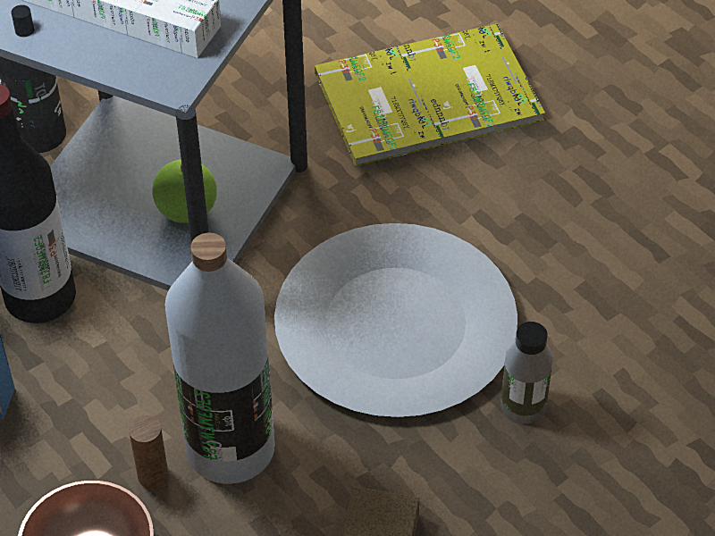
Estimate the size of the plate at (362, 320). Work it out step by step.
Actual size ≈ 25.1 cm
Opposite edges: (274, 320), (517, 320)
Size in the image = 517 - 274 = 243 px
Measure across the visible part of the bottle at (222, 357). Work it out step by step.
Actual size ≈ 8.5 cm
Opposite edges: (174, 361), (267, 354)
Size in the image = √((267 - 174)² + (361 - 354)²) = 93 px
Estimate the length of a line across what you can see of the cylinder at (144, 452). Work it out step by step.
Actual size ≈ 3.0 cm
Opposite edges: (133, 455), (164, 449)
Size in the image = √((164 - 133)² + (455 - 449)²) = 32 px
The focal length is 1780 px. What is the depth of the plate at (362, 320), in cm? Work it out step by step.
Depth = focal length × actual size / size in the image = 1780 × 25.1 / 243 = 183.9 cm
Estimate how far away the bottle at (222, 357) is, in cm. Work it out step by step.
Depth = focal length × actual size / size in the image = 1780 × 8.5 / 93 = 162.7 cm
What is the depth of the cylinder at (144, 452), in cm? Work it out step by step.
Depth = focal length × actual size / size in the image = 1780 × 3.0 / 32 = 166.9 cm
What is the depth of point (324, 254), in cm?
190.4
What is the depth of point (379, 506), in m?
1.686
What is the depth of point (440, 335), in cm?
184.7
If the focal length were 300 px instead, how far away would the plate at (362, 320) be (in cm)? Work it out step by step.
Depth = focal length × actual size / size in the image = 300 × 25.1 / 243 = 31.0 cm
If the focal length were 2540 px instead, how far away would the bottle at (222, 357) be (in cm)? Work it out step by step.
Depth = focal length × actual size / size in the image = 2540 × 8.5 / 93 = 232.2 cm
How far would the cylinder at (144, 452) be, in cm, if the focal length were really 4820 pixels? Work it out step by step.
Depth = focal length × actual size / size in the image = 4820 × 3.0 / 32 = 451.9 cm
